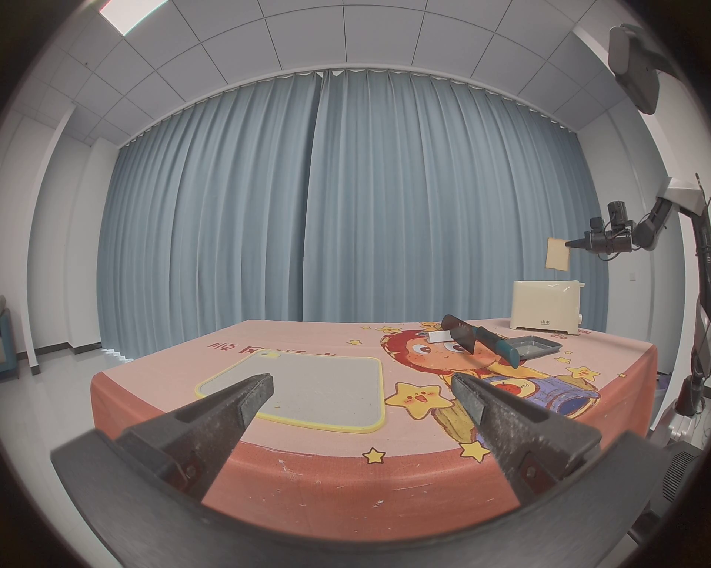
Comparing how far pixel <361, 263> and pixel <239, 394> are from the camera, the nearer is pixel <239, 394>.
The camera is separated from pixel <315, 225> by 119 cm.
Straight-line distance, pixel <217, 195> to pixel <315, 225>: 88 cm.
